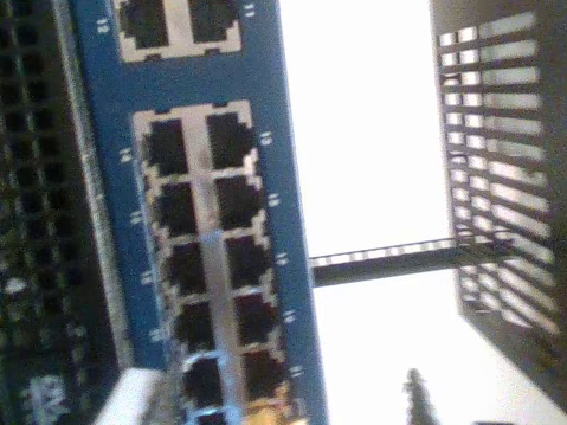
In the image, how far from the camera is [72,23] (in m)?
0.15

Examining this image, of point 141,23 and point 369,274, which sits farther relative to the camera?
point 369,274

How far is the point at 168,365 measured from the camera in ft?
0.55

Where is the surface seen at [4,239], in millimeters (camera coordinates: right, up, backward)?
(-57, -6, -150)

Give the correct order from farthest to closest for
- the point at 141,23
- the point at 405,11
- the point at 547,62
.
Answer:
the point at 405,11 → the point at 547,62 → the point at 141,23

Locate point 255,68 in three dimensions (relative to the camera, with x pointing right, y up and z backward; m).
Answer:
(-0.006, 0.032, -0.159)

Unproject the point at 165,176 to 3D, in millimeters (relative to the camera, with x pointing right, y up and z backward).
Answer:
(-26, 8, -162)

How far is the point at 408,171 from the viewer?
851 millimetres

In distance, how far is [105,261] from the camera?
0.16 m

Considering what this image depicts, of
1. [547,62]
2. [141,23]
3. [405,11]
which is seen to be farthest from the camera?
[405,11]

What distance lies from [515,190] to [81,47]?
0.33 m

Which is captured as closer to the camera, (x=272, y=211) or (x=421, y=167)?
(x=272, y=211)

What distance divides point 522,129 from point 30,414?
0.33 metres

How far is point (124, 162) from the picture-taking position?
6.29 inches

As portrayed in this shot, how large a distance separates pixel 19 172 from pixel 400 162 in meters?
0.73

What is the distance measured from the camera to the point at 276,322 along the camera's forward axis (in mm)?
170

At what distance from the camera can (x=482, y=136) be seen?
47.7 centimetres

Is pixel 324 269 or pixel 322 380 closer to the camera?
pixel 322 380

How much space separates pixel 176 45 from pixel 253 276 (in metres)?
0.05

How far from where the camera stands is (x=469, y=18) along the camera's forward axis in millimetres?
473

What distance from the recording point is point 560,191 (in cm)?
37.1

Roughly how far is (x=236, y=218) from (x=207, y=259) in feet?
0.04
